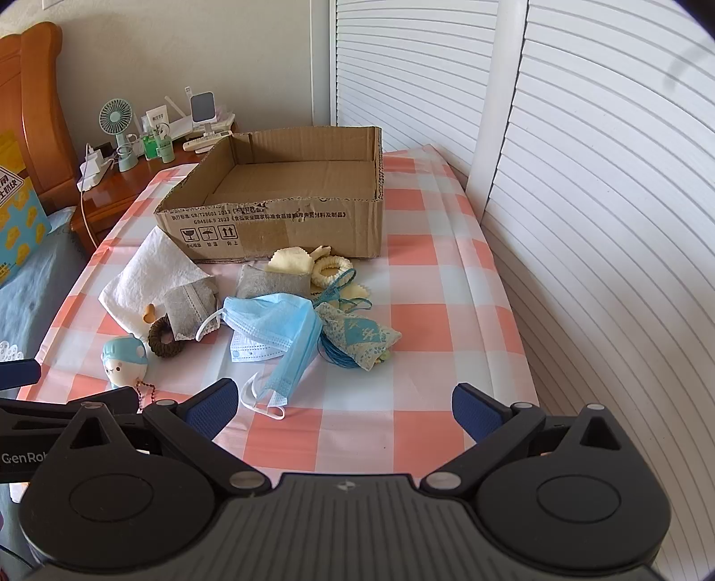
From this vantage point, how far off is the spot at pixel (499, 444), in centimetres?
~7.3 cm
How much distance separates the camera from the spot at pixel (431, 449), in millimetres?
~228 mm
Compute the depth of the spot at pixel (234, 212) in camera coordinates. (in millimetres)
~315 mm
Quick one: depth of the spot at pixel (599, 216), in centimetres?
~28.0 cm
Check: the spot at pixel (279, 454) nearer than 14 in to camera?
yes
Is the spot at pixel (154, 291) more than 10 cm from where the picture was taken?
yes
